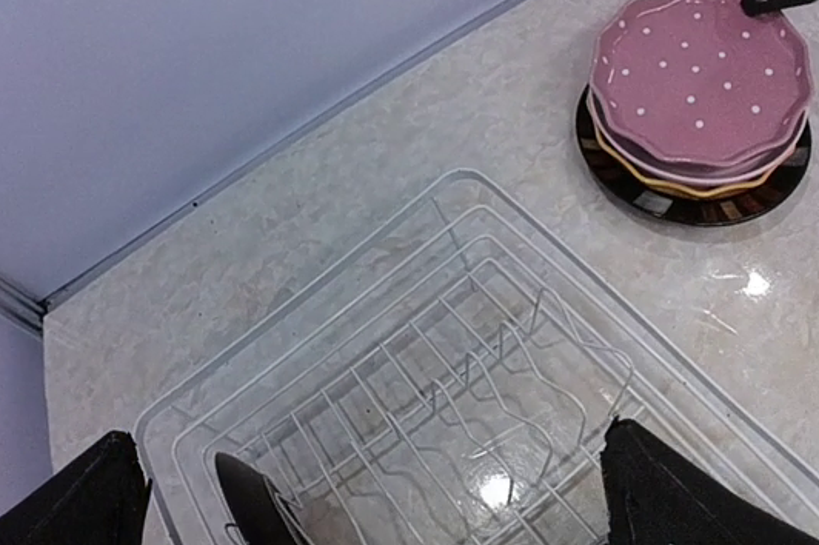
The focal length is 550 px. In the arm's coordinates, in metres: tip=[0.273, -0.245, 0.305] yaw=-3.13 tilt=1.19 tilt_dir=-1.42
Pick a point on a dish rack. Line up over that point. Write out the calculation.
Dish rack: at (428, 399)
Going straight down, the gripper lands at: (516, 536)
Gap right in the picture ≈ -0.056 m
Gap up in the picture ≈ 0.114 m
Picture right, in the arm's axes = (cos(yaw), sin(yaw)) = (cos(-3.13), sin(-3.13)) = (-1.000, -0.012)
Picture up, in the arm's axes = (-sin(yaw), cos(yaw)) = (0.012, -1.000)
Move = gap right · picture right + gap up · picture up = -0.056 · (-1.000, -0.012) + 0.114 · (0.012, -1.000) = (0.057, -0.113) m
Goal = tip + move = (0.273, -0.245) + (0.057, -0.113) = (0.330, -0.358) m
Distance to move = √(0.057² + (-0.113)²) = 0.127 m
Lined up to begin with (within 0.02 m)? 0.127 ≥ 0.02, so no
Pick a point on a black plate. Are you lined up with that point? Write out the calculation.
Black plate: at (736, 208)
Going straight down, the gripper lands at: (516, 536)
Gap right in the picture ≈ 0.215 m
Gap up in the picture ≈ 0.198 m
Picture right, in the arm's axes = (cos(yaw), sin(yaw)) = (cos(-3.13), sin(-3.13)) = (-1.000, -0.012)
Picture up, in the arm's axes = (-sin(yaw), cos(yaw)) = (0.012, -1.000)
Move = gap right · picture right + gap up · picture up = 0.215 · (-1.000, -0.012) + 0.198 · (0.012, -1.000) = (-0.213, -0.201) m
Goal = tip + move = (0.273, -0.245) + (-0.213, -0.201) = (0.060, -0.446) m
Distance to move = √((-0.213)² + (-0.201)²) = 0.293 m
Lined up (within 0.02 m)? 0.293 ≥ 0.02, so no
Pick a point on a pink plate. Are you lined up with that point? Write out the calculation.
Pink plate: at (702, 83)
Going straight down, the gripper lands at: (516, 536)
Gap right in the picture ≈ 0.229 m
Gap up in the picture ≈ 0.304 m
Picture right, in the arm's axes = (cos(yaw), sin(yaw)) = (cos(-3.13), sin(-3.13)) = (-1.000, -0.012)
Picture up, in the arm's axes = (-sin(yaw), cos(yaw)) = (0.012, -1.000)
Move = gap right · picture right + gap up · picture up = 0.229 · (-1.000, -0.012) + 0.304 · (0.012, -1.000) = (-0.225, -0.307) m
Goal = tip + move = (0.273, -0.245) + (-0.225, -0.307) = (0.048, -0.552) m
Distance to move = √((-0.225)² + (-0.307)²) = 0.381 m
Lined up (within 0.02 m)? 0.381 ≥ 0.02, so no
